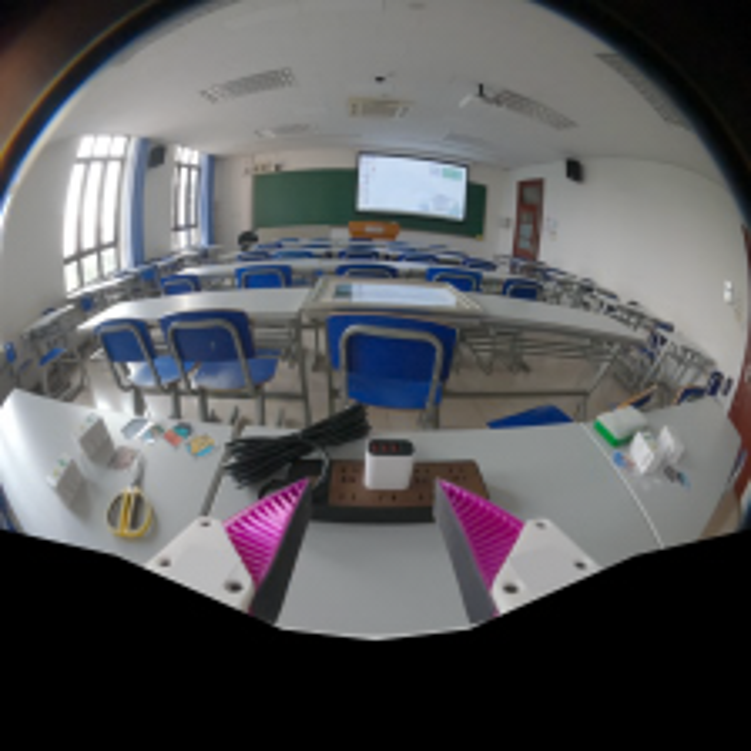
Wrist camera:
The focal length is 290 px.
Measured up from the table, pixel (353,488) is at 3.2 centimetres.
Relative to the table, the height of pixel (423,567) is 0.0 centimetres.
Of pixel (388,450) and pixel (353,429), pixel (388,450) is higher.
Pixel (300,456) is 3.6 centimetres above the table.
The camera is 28.5 centimetres above the table.
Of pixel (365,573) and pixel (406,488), pixel (365,573) is lower.
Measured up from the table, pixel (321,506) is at 3.0 centimetres.
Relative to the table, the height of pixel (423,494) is 3.2 centimetres.
